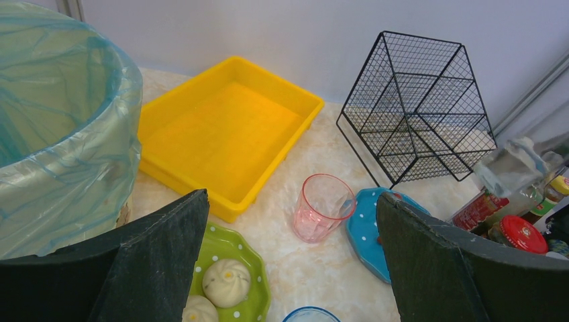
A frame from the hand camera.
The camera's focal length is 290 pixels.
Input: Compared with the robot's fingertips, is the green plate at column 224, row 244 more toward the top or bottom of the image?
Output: bottom
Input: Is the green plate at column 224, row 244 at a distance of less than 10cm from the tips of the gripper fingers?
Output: no
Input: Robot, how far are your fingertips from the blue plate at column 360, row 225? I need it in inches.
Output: about 15.4in
